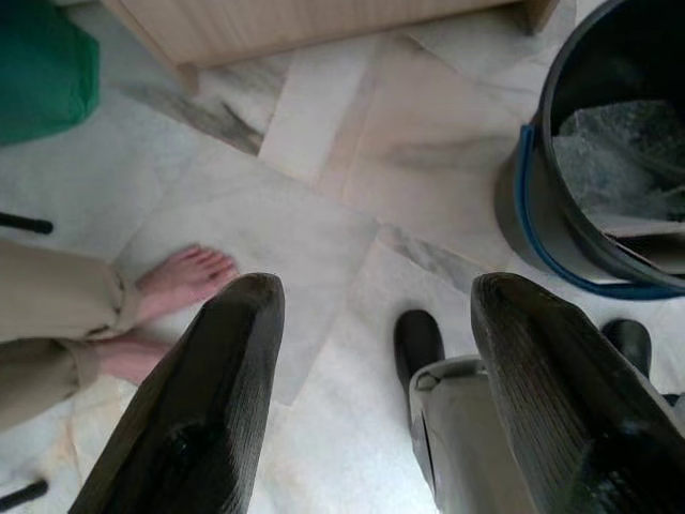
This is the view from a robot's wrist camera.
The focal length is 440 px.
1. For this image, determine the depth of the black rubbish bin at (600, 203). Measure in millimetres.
It's roughly 616 millimetres from the lens.
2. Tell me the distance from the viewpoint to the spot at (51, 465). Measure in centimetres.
I'd estimate 69.0 centimetres.
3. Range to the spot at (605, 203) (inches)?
Roughly 24.1 inches from the viewpoint.
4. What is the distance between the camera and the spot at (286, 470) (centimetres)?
About 64.7 centimetres.
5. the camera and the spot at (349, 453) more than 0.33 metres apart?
yes
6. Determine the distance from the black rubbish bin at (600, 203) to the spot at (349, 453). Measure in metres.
Best guess: 0.512 metres.
